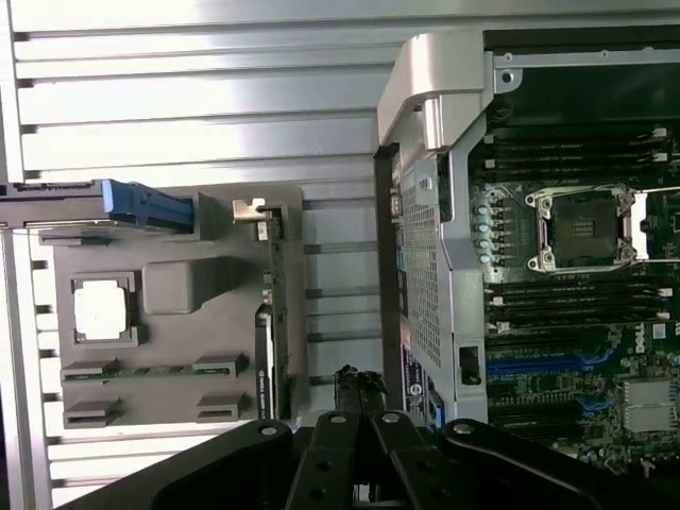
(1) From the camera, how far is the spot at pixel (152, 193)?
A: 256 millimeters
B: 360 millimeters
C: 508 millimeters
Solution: A: 256 millimeters
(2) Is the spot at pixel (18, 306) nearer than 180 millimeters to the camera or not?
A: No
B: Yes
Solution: A: No
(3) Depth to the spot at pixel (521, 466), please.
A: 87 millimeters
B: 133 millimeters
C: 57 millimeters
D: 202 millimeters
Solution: A: 87 millimeters
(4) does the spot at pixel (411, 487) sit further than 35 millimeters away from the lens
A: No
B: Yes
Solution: B: Yes
